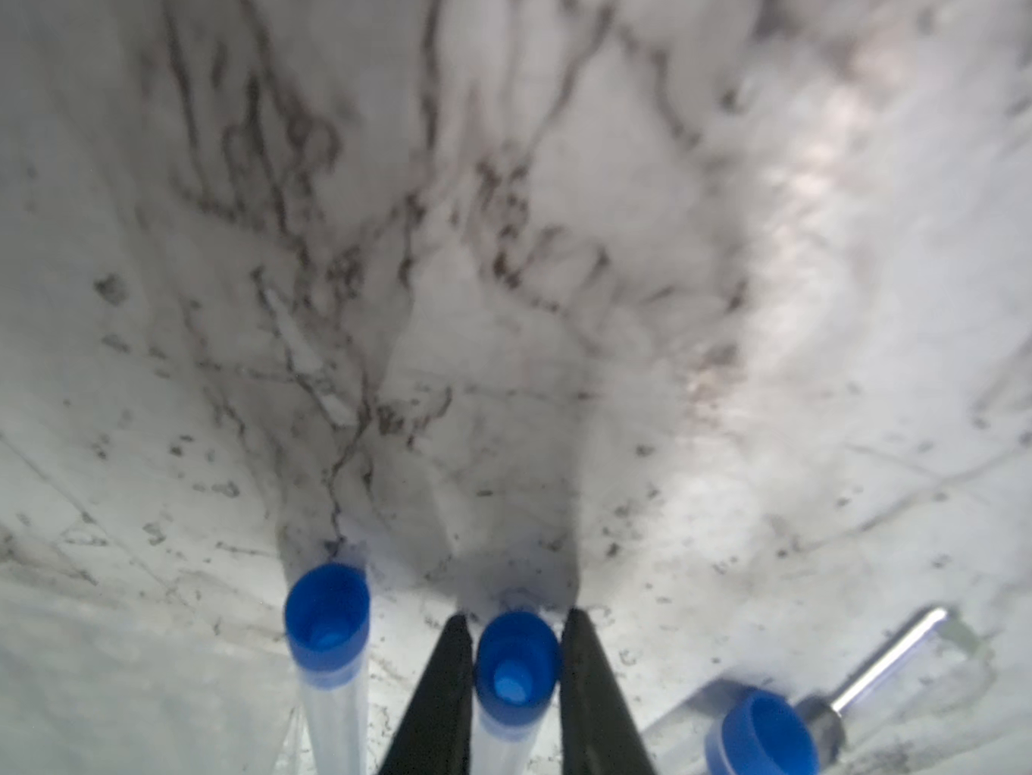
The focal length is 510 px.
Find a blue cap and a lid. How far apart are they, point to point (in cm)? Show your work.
Blue cap: pixel (517, 666), depth ≈ 8.9 cm
Lid: pixel (769, 745), depth ≈ 10.0 cm
Gap across the image ≈ 5.4 cm
Depth gap = 10.0 - 8.9 = 1.1 cm
Distance = √(gap across the image² + depth gap²) = √(5.4² + 1.1²) = 5.5 cm
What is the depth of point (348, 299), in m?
0.063
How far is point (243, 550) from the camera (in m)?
0.102
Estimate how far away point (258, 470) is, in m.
0.086
